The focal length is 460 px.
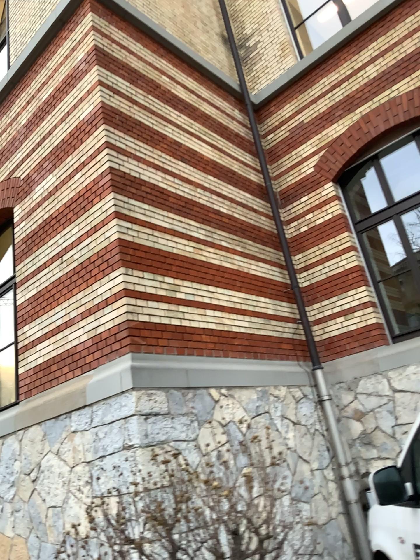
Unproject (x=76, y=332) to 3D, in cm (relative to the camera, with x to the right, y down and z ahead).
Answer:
(-125, 55, 438)

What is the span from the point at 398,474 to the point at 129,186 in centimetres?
331

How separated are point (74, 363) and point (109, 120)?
251 centimetres

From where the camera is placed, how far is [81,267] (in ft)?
14.8

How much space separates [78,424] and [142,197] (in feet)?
7.14

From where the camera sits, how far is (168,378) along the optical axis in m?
3.94

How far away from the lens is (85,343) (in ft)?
14.1

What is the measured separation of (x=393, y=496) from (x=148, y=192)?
336 centimetres

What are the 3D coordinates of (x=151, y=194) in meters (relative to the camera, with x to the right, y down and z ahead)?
(-0.59, -0.80, 4.68)

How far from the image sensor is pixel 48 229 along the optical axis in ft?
16.2

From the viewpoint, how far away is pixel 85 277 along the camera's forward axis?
4.44 metres

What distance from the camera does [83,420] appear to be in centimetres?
385

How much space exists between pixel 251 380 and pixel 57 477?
1971 mm

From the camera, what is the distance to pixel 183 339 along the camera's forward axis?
442 cm

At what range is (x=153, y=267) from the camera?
175 inches

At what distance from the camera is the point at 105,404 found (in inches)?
148

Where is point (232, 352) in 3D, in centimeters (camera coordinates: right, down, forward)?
(24, 80, 476)
